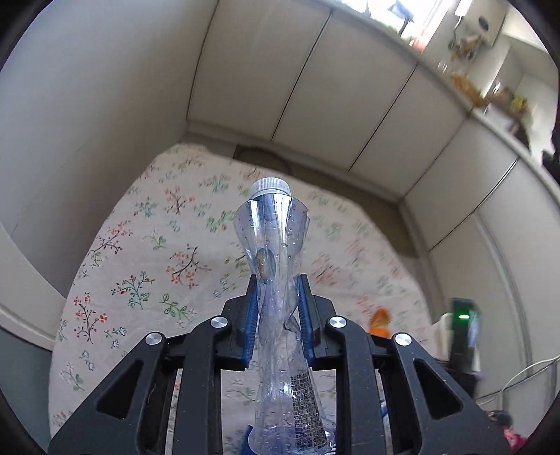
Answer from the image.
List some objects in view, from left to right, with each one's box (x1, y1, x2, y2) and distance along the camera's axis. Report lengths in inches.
- white cabinet: [274, 12, 415, 170], 24.9 in
- white cabinet: [350, 67, 467, 196], 28.1 in
- orange object: [369, 307, 391, 338], 11.5 in

